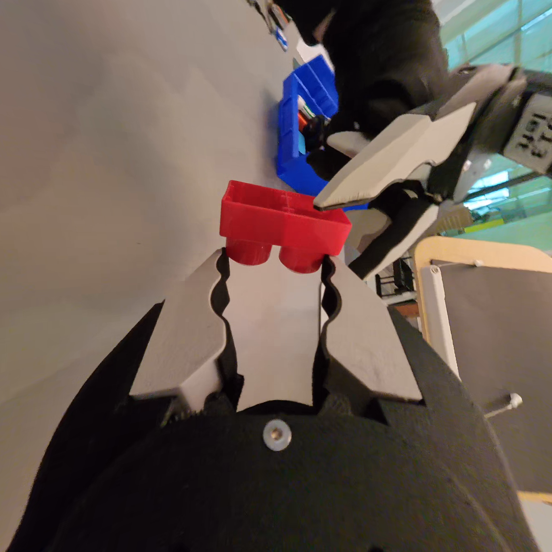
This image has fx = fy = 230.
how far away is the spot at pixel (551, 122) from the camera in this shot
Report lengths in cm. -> 13.7 centimetres or so.
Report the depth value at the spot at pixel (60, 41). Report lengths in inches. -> I'd say 7.9 inches.
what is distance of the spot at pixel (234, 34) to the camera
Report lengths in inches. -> About 15.7 inches.
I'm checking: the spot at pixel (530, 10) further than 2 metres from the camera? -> yes
